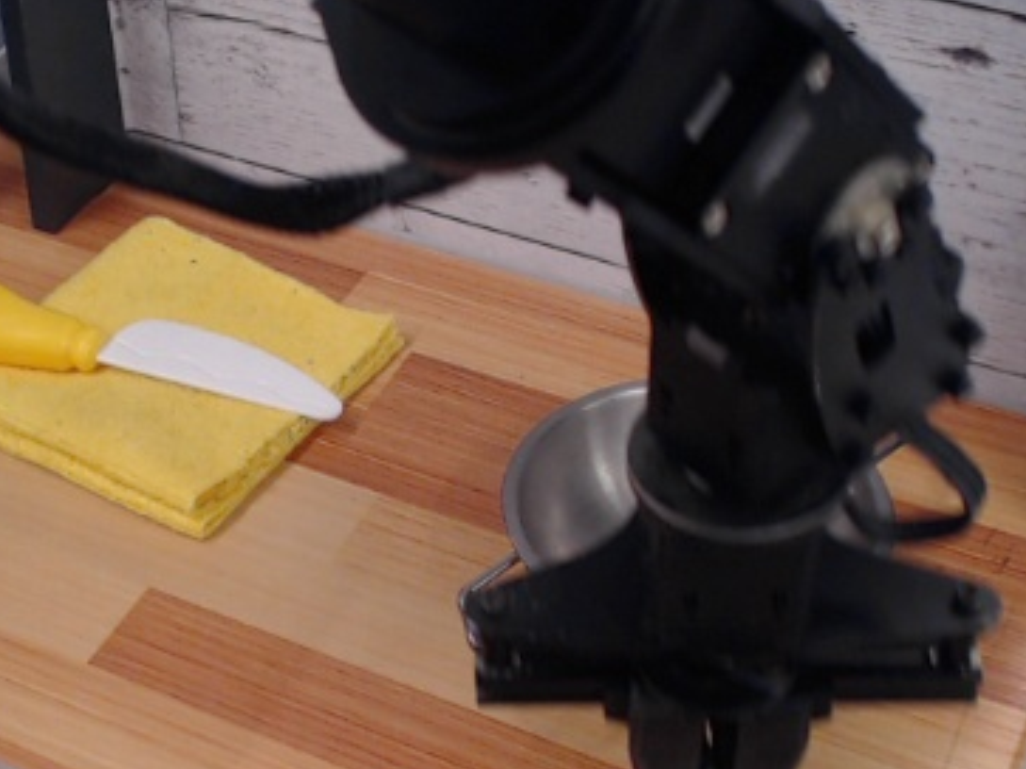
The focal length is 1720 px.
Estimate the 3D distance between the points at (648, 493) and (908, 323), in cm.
5.4
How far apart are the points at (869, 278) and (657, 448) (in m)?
0.06
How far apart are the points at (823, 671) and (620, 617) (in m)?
0.04
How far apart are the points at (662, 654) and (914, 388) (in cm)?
7.7
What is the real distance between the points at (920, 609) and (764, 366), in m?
0.09
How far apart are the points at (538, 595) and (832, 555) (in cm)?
6.0
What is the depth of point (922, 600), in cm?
33.7
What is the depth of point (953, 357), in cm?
28.9
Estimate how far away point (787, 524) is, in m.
0.29
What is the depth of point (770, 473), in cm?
28.8
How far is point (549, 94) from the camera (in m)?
0.19
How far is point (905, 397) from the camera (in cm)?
28.5
